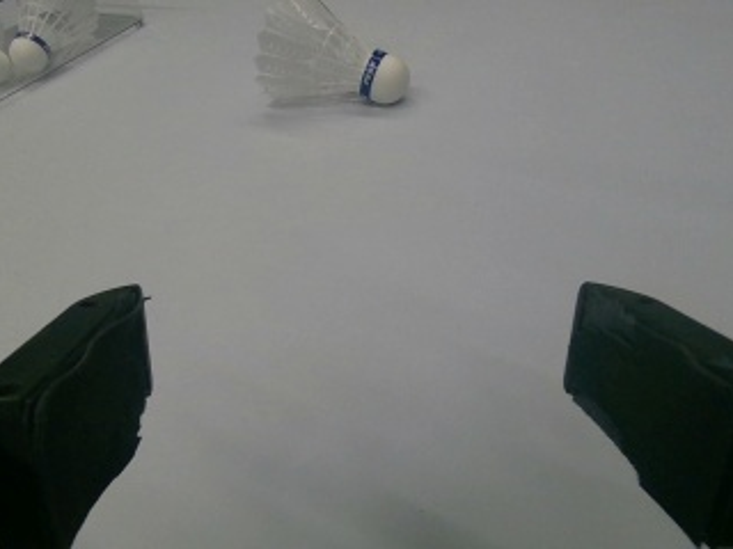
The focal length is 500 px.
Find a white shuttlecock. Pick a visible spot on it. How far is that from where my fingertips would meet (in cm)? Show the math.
Where the fingertips would meet: pixel (354, 303), depth ≈ 11.2 cm
White shuttlecock: pixel (314, 62), depth ≈ 27.2 cm
Ahead = object depth − fingertip depth = 27.2 − 11.2 = 16.0 cm
Right of the fingertips ≈ -0.9 cm
Down from the fingertips ≈ -12.2 cm
Distance = √(ahead² + right² + down²) = √(16.0² + (-0.9)² + (-12.2)²) = 20.1 cm
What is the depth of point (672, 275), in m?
0.17
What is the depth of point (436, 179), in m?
0.23
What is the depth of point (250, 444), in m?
0.15
